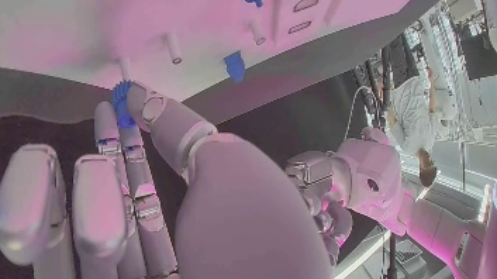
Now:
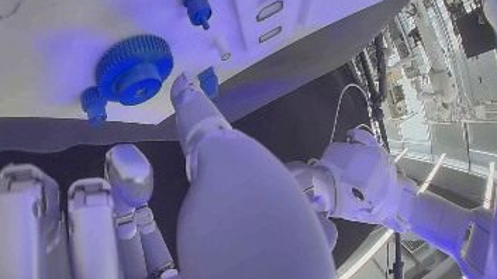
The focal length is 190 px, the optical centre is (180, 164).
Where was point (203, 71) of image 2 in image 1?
[230, 54]
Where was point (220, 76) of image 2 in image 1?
[247, 61]
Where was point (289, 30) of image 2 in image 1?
[316, 26]
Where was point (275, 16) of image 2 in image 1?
[308, 9]
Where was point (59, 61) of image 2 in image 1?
[100, 13]
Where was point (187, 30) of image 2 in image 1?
[232, 6]
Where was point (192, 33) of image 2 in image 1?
[235, 10]
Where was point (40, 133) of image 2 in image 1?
[57, 97]
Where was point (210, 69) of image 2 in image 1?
[237, 53]
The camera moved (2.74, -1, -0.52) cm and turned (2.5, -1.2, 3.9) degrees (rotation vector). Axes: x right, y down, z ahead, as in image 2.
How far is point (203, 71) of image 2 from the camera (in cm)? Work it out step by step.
Same point in image 1: (230, 54)
Lens distortion: too large to triangulate
Depth ≈ 20.4 cm
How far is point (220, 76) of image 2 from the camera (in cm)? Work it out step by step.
Same point in image 1: (247, 61)
Lens distortion: too large to triangulate
Depth ≈ 23.9 cm
